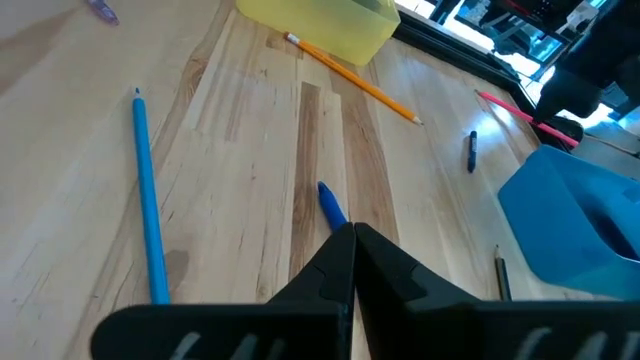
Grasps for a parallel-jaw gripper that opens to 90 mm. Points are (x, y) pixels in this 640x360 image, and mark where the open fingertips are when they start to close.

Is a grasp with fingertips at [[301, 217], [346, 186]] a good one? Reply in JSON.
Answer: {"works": false, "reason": "slips"}

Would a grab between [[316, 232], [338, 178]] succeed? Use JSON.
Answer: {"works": false, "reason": "slips"}

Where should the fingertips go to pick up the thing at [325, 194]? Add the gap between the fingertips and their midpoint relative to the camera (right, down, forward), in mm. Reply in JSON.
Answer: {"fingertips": [[313, 172], [341, 237]], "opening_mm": 57, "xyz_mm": [0, 17, 239]}

